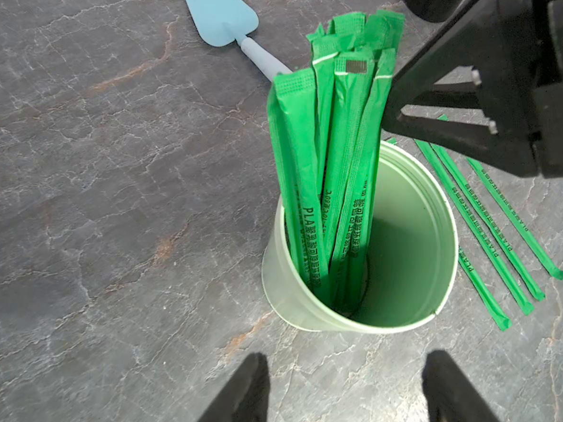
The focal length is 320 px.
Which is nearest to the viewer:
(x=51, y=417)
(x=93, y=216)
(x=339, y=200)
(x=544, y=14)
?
(x=544, y=14)

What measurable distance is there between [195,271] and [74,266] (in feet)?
0.303

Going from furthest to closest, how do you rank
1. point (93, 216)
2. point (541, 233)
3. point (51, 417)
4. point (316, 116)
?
point (541, 233) > point (93, 216) > point (51, 417) > point (316, 116)

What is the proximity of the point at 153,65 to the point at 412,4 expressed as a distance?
1.188 ft

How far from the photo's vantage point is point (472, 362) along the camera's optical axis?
307 millimetres

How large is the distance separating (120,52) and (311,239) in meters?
0.313

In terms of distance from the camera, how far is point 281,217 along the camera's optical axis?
175 mm

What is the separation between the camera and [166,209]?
0.321 metres

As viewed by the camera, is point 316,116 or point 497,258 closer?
point 316,116

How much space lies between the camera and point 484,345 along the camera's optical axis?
0.313m

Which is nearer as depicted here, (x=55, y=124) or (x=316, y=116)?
(x=316, y=116)

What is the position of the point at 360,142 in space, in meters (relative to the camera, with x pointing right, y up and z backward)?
(0.038, 0.030, -0.145)

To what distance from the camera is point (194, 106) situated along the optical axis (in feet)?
1.162

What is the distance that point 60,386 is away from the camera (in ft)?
0.913

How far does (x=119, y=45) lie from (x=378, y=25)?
1.085 feet

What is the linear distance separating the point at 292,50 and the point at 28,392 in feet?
1.244

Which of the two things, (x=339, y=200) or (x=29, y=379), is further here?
(x=29, y=379)

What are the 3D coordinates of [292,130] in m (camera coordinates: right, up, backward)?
(0.006, 0.033, -0.139)

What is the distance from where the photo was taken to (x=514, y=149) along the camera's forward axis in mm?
105

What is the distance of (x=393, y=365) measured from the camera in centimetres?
30.0

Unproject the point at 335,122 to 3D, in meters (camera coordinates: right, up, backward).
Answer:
(0.025, 0.038, -0.140)

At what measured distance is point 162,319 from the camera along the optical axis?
0.295 metres

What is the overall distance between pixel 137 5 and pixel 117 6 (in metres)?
0.020
